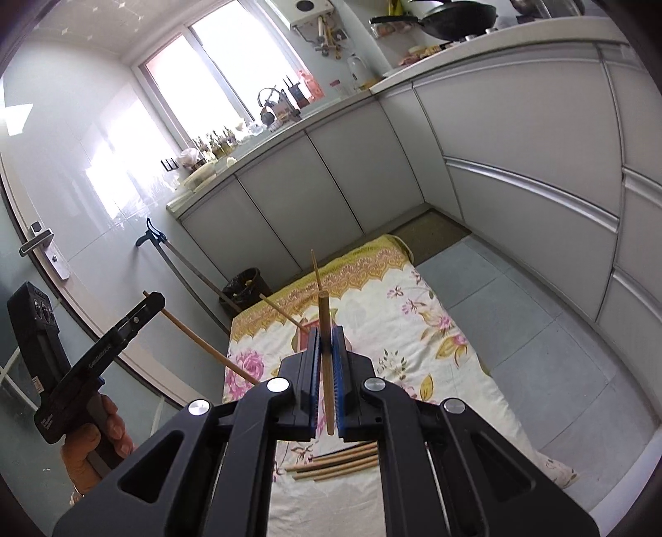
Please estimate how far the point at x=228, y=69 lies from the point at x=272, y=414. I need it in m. 2.129 metres.
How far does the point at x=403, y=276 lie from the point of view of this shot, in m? 0.621 metres.
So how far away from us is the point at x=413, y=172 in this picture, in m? 1.250 metres.
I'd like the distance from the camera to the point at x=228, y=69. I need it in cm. 133.7 centimetres.
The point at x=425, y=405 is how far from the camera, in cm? 7.1 centimetres.
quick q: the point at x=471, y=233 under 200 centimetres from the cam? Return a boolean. True
